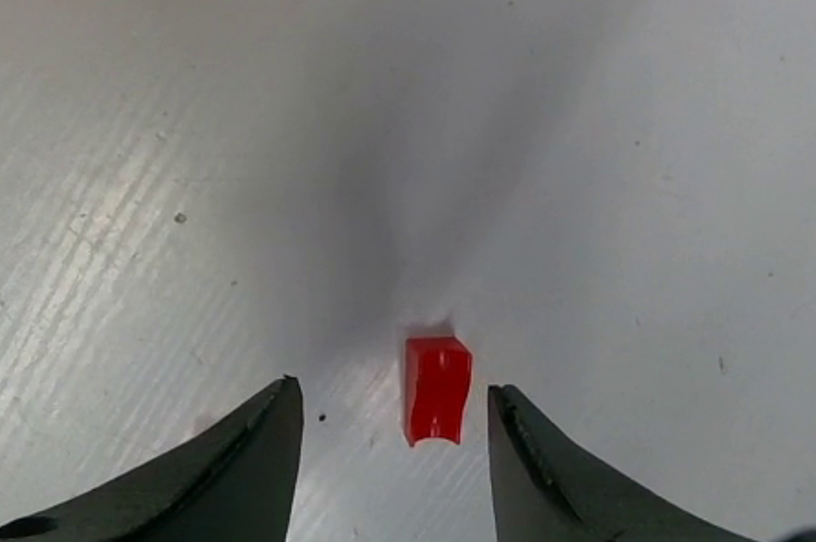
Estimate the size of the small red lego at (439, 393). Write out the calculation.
Real size ≈ 3.0 cm
Endpoints: (439, 337), (439, 436)
Size in the image = 436 − 337 = 99 px
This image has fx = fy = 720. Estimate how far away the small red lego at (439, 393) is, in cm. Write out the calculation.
Depth = focal length × real size / size in the image = 720 × 3.0 / 99 = 21.8 cm
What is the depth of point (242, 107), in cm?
19.4
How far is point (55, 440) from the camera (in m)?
0.20
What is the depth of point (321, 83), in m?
0.20
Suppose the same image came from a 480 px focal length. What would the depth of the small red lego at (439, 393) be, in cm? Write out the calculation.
Depth = focal length × real size / size in the image = 480 × 3.0 / 99 = 14.5 cm
